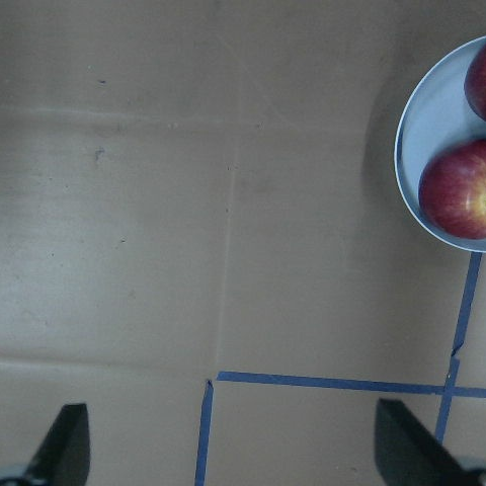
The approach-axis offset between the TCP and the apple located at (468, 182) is 20.5 cm.
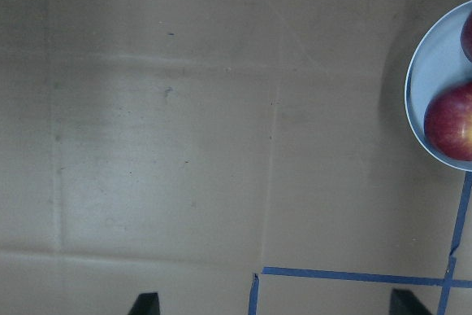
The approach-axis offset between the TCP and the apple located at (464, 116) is 20.6 cm.
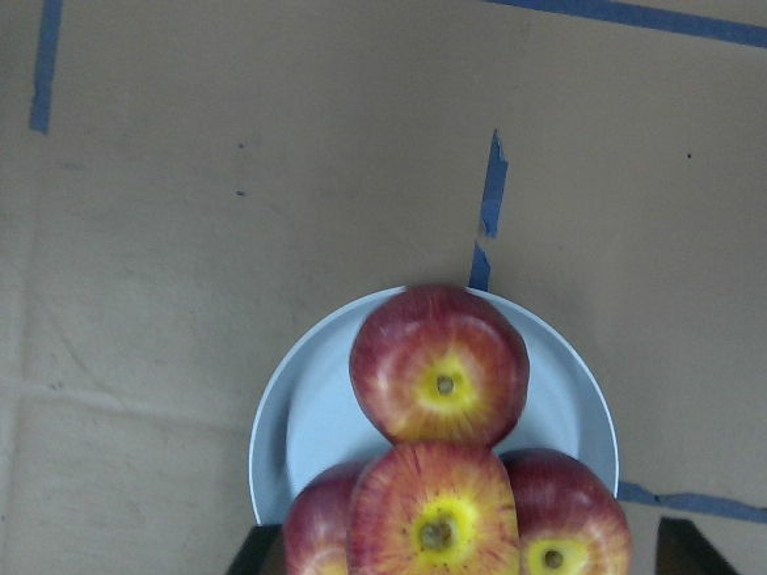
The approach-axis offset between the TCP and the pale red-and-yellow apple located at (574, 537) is 8.2 cm.
